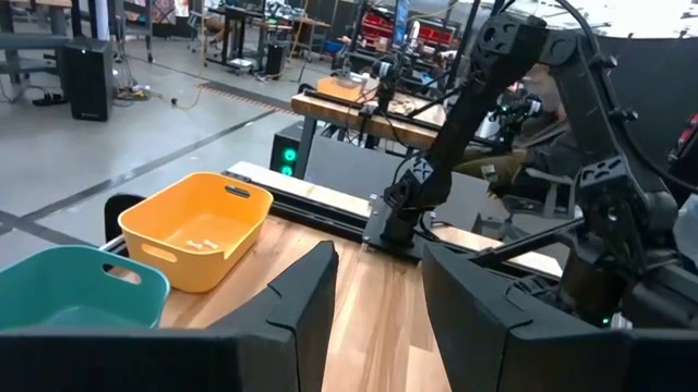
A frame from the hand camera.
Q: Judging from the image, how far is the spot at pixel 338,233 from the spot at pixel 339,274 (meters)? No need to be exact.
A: 0.1
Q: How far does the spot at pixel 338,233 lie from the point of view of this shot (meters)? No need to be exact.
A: 0.7
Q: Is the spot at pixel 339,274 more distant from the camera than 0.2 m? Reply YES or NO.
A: YES
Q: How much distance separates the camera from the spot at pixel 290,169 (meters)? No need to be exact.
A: 2.2
